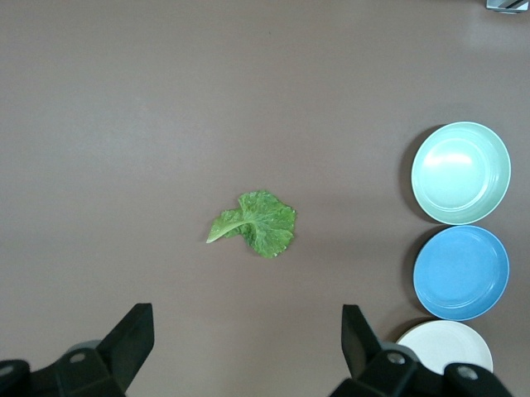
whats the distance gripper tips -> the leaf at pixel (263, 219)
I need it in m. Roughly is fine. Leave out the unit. 0.45
